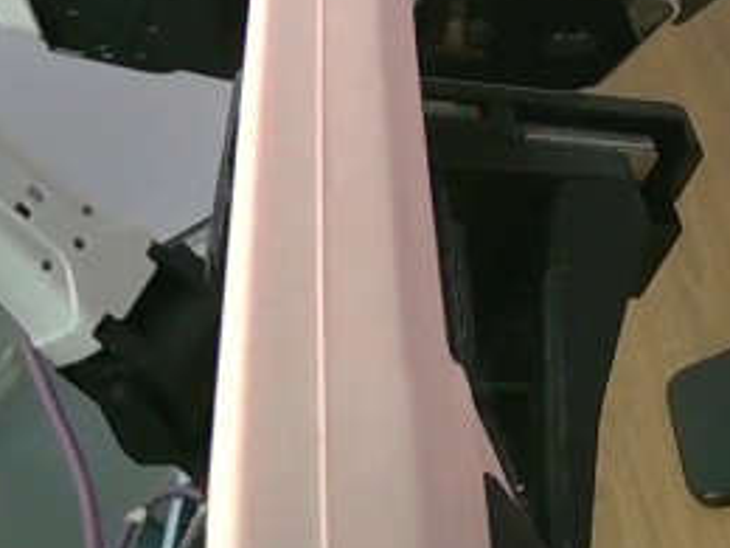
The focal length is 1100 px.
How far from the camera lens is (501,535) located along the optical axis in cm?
8.0

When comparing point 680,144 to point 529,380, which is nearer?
point 529,380

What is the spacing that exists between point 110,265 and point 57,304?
0.03m

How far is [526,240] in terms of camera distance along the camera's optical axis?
0.721 feet

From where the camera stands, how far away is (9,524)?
77.0 centimetres

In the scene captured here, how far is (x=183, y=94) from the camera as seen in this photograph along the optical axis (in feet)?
2.72

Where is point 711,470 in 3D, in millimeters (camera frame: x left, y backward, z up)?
(-136, -443, -76)

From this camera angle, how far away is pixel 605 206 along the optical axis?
0.21 metres

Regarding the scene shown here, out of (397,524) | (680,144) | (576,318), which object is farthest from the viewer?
(680,144)

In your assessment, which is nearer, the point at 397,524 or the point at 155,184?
the point at 397,524

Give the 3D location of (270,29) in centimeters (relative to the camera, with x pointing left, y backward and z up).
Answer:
(0.6, -7.4, 1.7)

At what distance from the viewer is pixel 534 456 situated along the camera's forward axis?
0.664ft

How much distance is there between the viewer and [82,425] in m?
0.79

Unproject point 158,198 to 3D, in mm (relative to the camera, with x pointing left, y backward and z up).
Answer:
(167, -888, 62)

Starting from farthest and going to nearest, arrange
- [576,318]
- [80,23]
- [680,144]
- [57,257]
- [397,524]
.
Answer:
1. [57,257]
2. [80,23]
3. [680,144]
4. [576,318]
5. [397,524]

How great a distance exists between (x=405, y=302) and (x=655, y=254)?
0.656ft

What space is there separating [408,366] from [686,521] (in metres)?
0.42

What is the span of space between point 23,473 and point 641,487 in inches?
19.58

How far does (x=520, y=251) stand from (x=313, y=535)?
0.573 ft

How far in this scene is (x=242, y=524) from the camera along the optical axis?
52 millimetres

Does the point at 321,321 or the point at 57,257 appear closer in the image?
the point at 321,321

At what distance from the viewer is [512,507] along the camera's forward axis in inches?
3.34

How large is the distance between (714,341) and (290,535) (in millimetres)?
472
